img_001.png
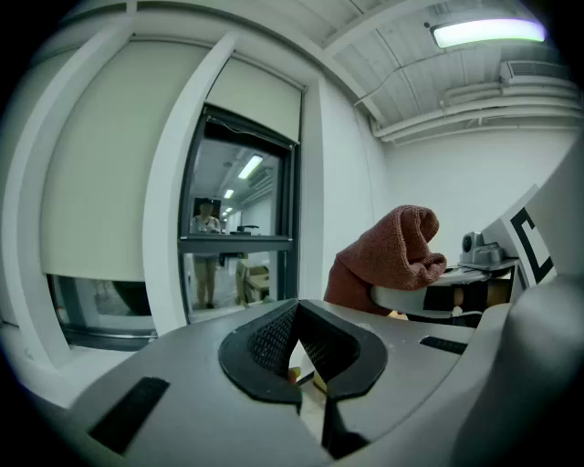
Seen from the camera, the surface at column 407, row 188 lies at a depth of 61.1 in.
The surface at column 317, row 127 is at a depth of 34.5 in.
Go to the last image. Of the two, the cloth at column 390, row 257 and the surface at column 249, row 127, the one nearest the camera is the cloth at column 390, row 257.
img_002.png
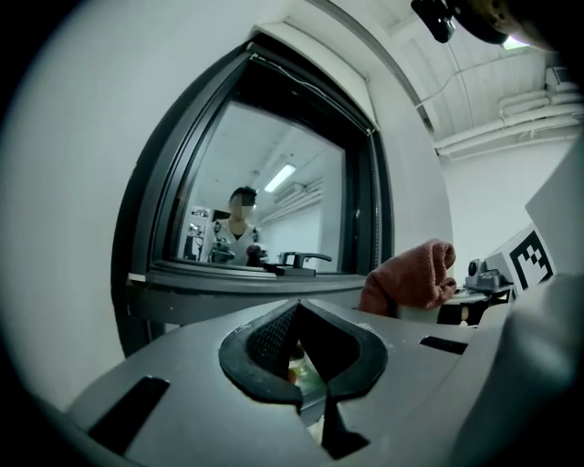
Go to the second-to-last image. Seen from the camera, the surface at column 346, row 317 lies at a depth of 2.9 in.
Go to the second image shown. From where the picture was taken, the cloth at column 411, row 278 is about 3.9 in away.
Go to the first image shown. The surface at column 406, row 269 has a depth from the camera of 2.8 in.
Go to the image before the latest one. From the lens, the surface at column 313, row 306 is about 3.7 in away.
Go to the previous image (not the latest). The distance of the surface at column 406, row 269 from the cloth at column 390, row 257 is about 0.5 in.
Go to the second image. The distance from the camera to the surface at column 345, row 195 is 26.8 in.
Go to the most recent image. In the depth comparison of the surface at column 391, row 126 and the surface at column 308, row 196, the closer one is the surface at column 391, row 126.
